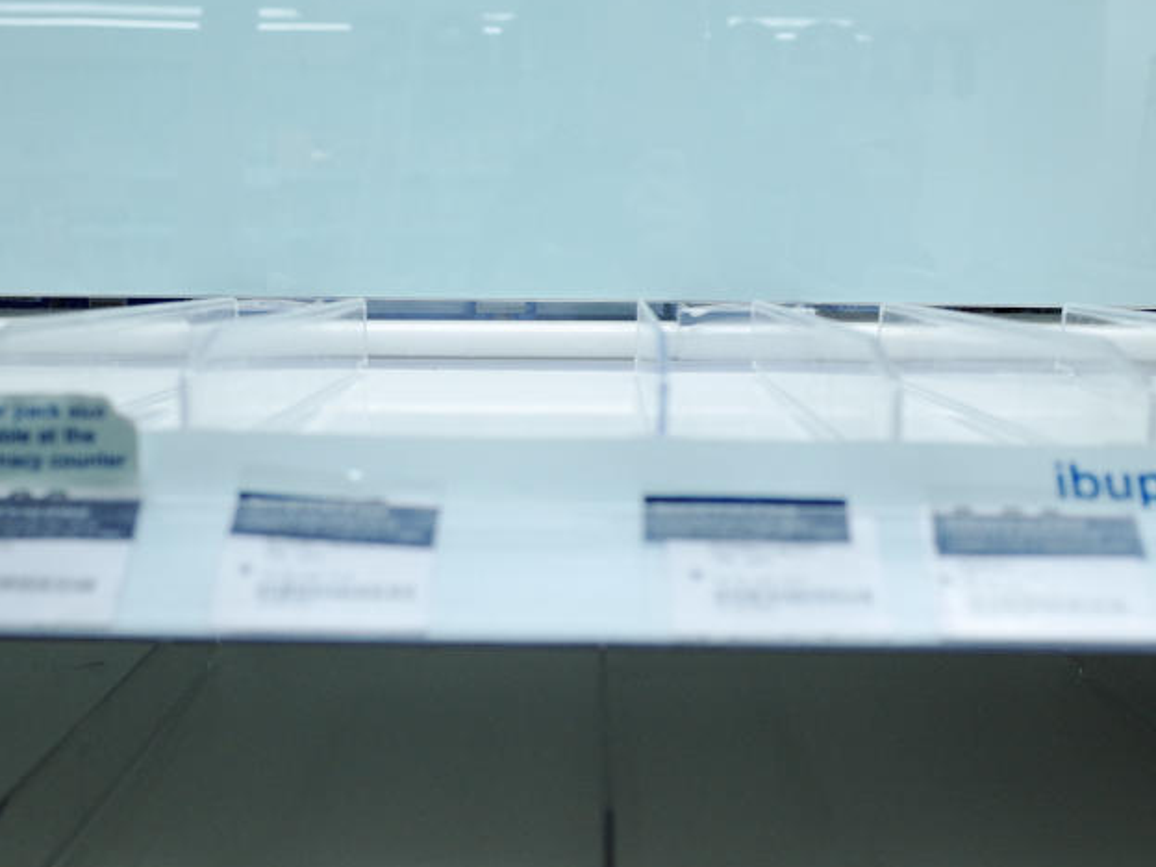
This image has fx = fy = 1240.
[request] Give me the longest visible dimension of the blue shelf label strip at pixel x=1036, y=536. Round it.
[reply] 6 cm
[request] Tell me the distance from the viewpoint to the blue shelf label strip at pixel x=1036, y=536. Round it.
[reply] 36 cm
